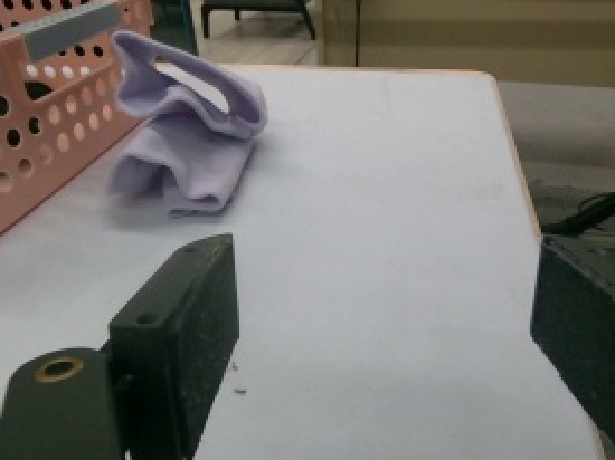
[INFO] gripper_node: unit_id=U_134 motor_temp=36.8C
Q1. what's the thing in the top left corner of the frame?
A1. It's a pink plastic basket with round holes in its sides.

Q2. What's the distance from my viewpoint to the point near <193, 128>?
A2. around 26 centimeters

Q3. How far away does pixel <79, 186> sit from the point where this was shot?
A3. around 28 centimeters

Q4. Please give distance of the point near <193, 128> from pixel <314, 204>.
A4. around 8 centimeters

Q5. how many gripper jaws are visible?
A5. two

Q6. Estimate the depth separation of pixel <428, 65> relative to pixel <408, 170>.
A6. around 121 centimeters

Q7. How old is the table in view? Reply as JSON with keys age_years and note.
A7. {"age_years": null, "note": "can't tell the table's age from a photo"}

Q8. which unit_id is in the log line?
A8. U_134

